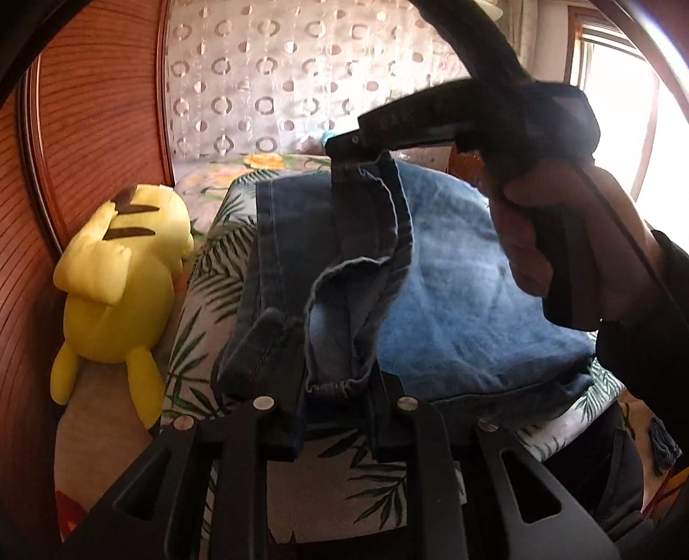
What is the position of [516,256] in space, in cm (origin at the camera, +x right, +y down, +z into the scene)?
(9.4, -1.8, 11.7)

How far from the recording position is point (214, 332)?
17.0cm

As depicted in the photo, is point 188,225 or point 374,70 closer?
point 188,225

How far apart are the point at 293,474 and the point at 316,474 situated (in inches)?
0.49

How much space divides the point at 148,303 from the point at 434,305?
0.403 meters

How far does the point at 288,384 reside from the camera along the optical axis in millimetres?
89

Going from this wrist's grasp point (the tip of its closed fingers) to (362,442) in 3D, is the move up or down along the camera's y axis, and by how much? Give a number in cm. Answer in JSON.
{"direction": "down", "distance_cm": 5.1}

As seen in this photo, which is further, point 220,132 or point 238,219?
point 220,132

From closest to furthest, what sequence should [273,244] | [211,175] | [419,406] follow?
[419,406], [273,244], [211,175]

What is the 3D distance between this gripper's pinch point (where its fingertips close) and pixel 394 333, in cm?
4.7

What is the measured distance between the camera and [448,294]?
19.2 cm

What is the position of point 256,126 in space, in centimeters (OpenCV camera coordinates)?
(-58.4, -116.3, 156.9)

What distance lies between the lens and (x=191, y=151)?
1.562 m

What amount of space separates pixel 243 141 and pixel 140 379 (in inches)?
72.46

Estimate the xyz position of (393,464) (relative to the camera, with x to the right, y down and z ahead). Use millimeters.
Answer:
(30, 96, 122)

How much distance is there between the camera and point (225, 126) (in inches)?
59.18

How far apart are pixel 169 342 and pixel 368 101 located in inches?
77.58

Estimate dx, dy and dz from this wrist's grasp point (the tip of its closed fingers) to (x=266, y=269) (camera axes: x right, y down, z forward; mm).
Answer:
(-52, -50, 60)

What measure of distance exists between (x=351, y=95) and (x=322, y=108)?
0.236 metres

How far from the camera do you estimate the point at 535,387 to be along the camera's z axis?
0.435 feet

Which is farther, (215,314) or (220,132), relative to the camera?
(220,132)

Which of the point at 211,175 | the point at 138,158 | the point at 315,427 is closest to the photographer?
the point at 315,427

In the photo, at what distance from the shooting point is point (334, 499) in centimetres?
10.6

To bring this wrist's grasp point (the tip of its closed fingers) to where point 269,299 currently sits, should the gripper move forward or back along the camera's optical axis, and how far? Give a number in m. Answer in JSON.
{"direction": "forward", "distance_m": 0.043}

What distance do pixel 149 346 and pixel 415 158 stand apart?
2.163 meters

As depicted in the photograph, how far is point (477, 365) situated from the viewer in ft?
0.484

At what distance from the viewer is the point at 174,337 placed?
1.319 ft
